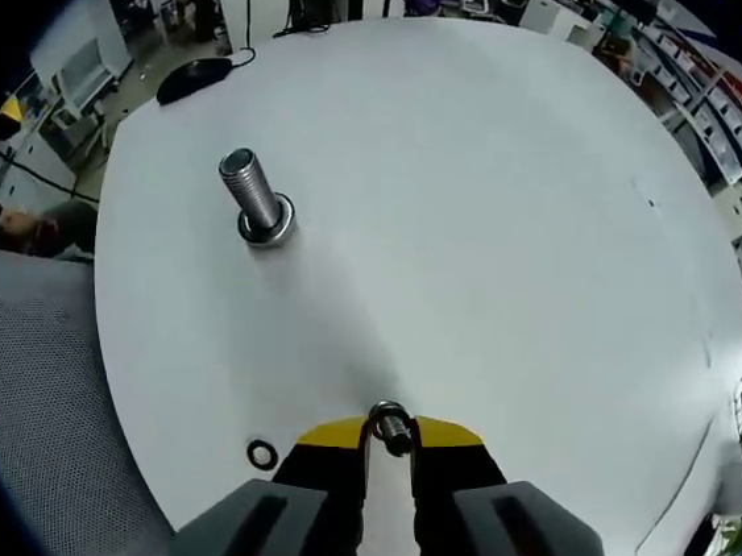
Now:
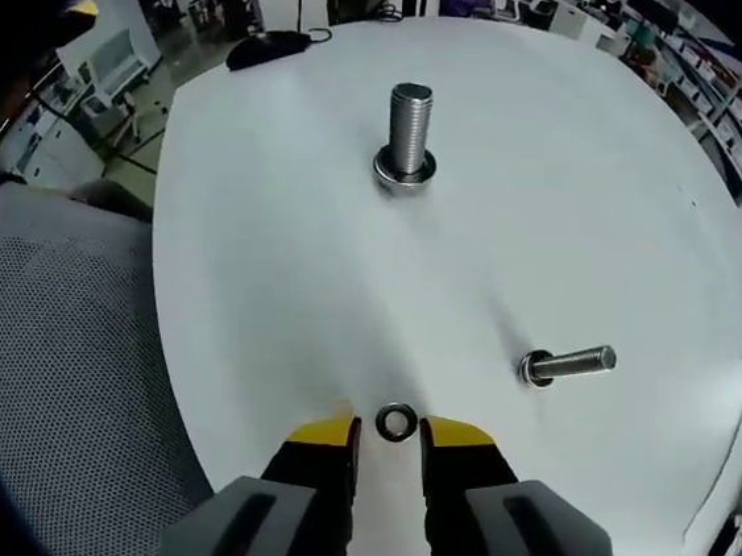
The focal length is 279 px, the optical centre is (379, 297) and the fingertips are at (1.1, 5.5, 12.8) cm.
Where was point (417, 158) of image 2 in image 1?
[271, 215]
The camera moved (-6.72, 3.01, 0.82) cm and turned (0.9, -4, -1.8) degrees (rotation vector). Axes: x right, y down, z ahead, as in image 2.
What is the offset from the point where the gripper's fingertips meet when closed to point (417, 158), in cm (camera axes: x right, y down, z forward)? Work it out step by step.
Match in image 1: (271, 215)
Lens distortion: too large to triangulate
Estimated depth ≈ 13.5 cm
Right of the camera ≈ 2.0 cm
Down from the camera ≈ -7.4 cm
From the fingertips = (right, down, depth) − fingertips = (2.0, -7.4, 13.5) − (1.1, 5.5, 12.8) = (0.9, -12.9, 0.7) cm
Is that point where the fingertips would close? no
